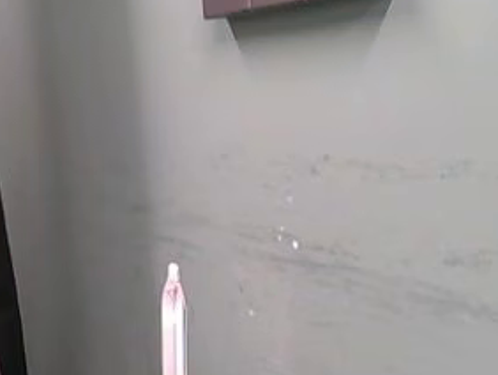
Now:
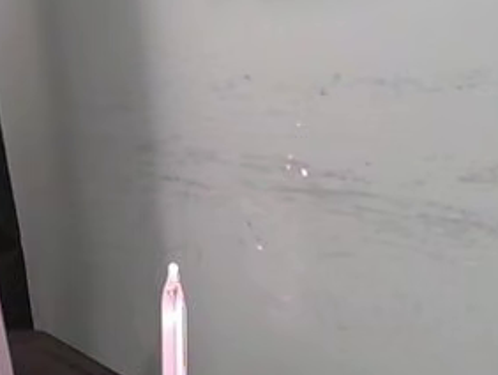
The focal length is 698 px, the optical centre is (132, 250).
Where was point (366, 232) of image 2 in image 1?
[355, 306]
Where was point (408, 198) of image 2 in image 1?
[395, 277]
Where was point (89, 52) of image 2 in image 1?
[86, 113]
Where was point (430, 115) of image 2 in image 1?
[415, 200]
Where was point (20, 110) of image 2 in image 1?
[17, 163]
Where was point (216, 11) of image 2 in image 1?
[210, 85]
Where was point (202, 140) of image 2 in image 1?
[196, 206]
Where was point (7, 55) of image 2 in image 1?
[5, 110]
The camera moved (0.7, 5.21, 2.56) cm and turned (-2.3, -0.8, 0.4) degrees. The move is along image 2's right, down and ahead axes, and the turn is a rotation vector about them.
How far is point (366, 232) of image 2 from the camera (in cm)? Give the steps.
In image 1: (355, 306)
Lens distortion: small
Corrected for the turn = (355, 306) rotated by (2.3, 0.8, -0.4) degrees = (366, 276)
Shift in y = 276 - 232 = 44 px
Pixels from centre = 276 - 250 = 26 px
Depth = (focal length · move down - pixels from centre · move ahead) / shift = (698 · 5.21 - 26 · 2.56) / 44 = (3636.58 - 66.56) / 44 = 3570.02 / 44 = 81.1 cm
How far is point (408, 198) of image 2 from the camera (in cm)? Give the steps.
In image 1: (395, 277)
Lens distortion: small
Corrected for the turn = (395, 277) rotated by (2.3, 0.8, -0.4) degrees = (406, 247)
Shift in y = 247 - 198 = 49 px
Pixels from centre = 247 - 250 = -3 px
Depth = (focal length · move down - pixels from centre · move ahead) / shift = (698 · 5.21 - (-3) · 2.56) / 49 = (3636.58 - (-7.68)) / 49 = 3644.26 / 49 = 74.4 cm
